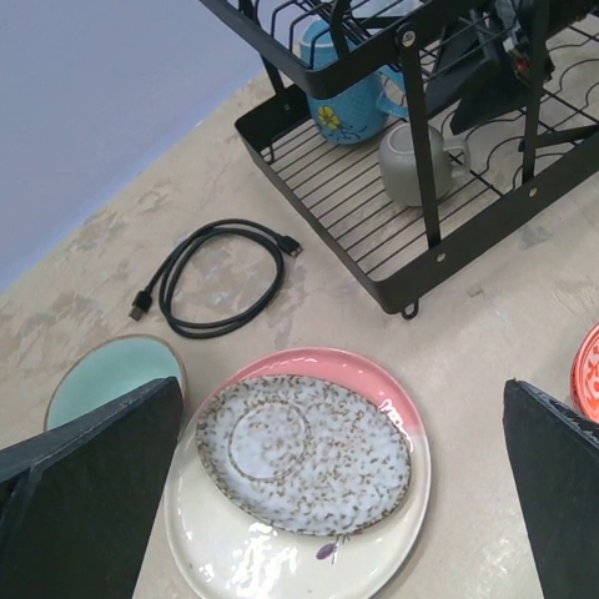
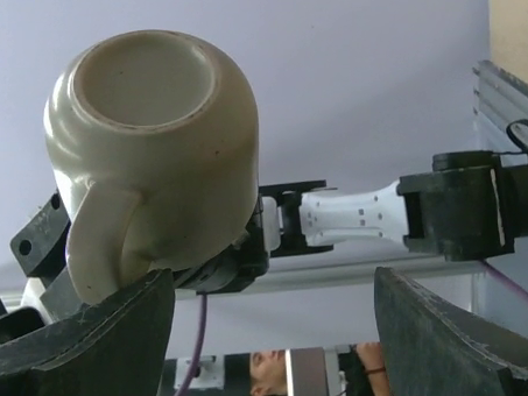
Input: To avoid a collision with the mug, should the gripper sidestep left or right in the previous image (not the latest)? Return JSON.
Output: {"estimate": "left"}
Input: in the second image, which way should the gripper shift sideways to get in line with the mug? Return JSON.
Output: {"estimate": "left"}
